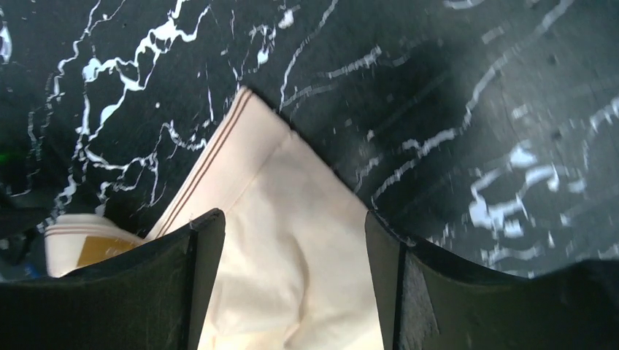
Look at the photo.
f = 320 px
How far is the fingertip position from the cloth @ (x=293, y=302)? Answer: Distance is 0.072 m.
